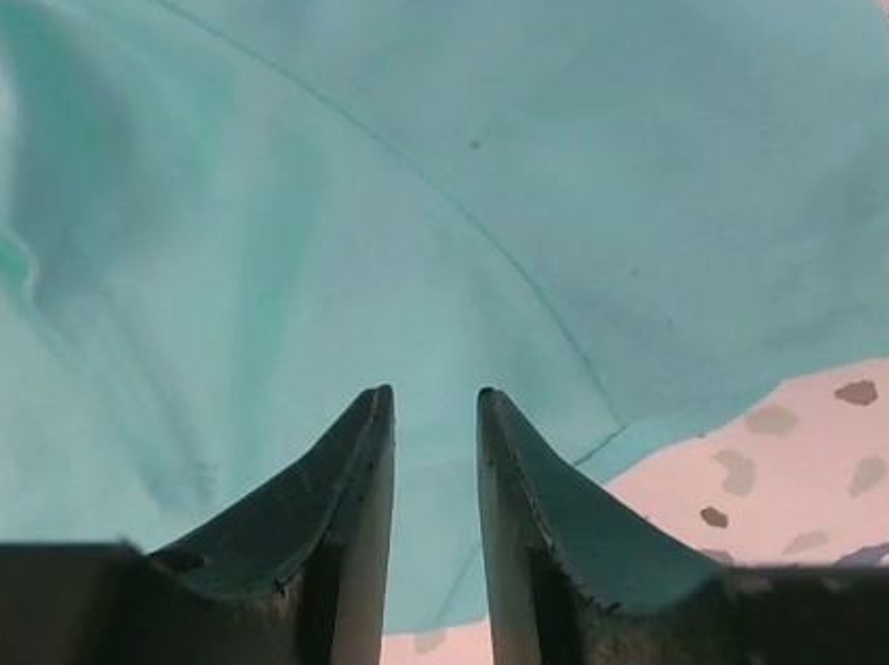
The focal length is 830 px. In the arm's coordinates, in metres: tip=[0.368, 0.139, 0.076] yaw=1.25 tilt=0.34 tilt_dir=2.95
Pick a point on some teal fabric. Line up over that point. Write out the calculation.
Teal fabric: at (289, 99)
Spot straight below the gripper: (447, 242)
Offset right in the picture ~ -0.036 m
Offset up in the picture ~ 0.036 m
Picture right, in the arm's axes = (cos(yaw), sin(yaw)) = (cos(1.25), sin(1.25)) = (0.315, 0.949)
Picture up, in the arm's axes = (-sin(yaw), cos(yaw)) = (-0.949, 0.315)
Move = offset right * picture right + offset up * picture up = -0.036 * (0.315, 0.949) + 0.036 * (-0.949, 0.315) = (-0.046, -0.023) m
Goal = tip + move = (0.368, 0.139) + (-0.046, -0.023) = (0.322, 0.116) m
Distance to move = sqrt((-0.046)**2 + (-0.023)**2) = 0.051 m
Lined up already (within 0.02 m)? 0.051 >= 0.02, so no
